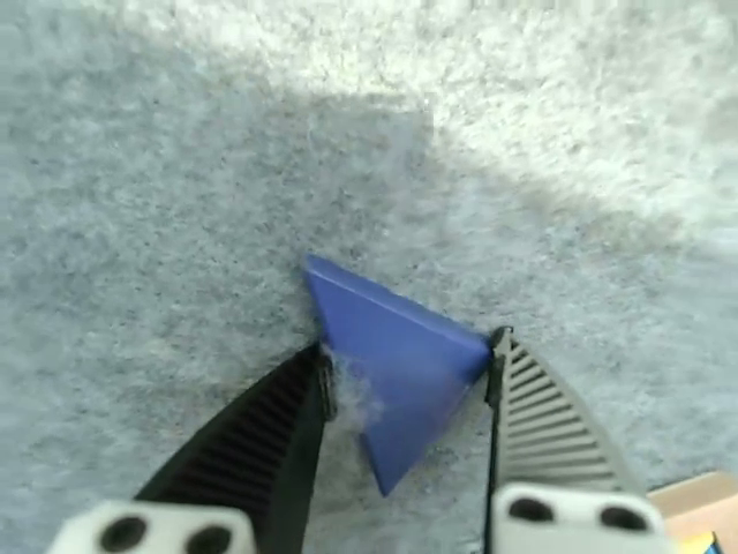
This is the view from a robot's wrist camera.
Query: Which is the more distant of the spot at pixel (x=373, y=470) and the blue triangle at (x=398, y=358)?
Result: the spot at pixel (x=373, y=470)
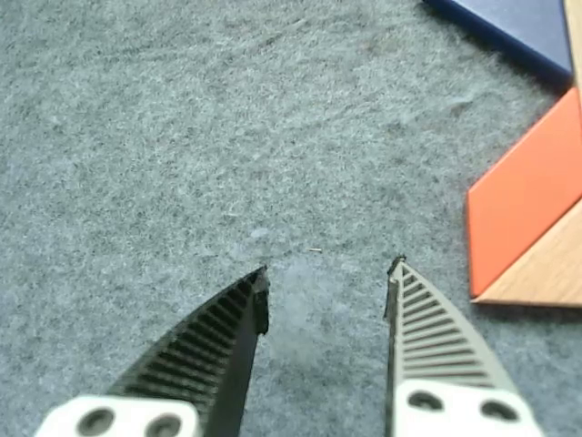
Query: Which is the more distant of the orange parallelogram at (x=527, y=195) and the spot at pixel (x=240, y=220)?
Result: the spot at pixel (x=240, y=220)
